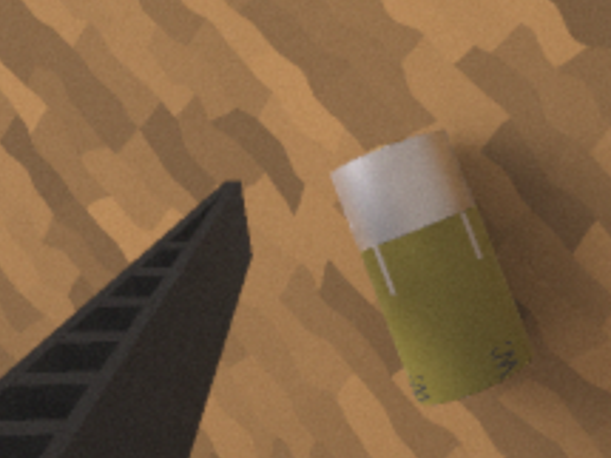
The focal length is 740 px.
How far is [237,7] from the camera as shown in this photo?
18.2 cm

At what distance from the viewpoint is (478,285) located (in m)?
0.142

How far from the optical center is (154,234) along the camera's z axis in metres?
0.204

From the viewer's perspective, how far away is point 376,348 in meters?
0.178

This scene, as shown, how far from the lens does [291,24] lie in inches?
6.93

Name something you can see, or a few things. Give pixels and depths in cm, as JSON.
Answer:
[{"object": "battery", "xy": [433, 268], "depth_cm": 14.2}]

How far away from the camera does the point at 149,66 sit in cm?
19.7
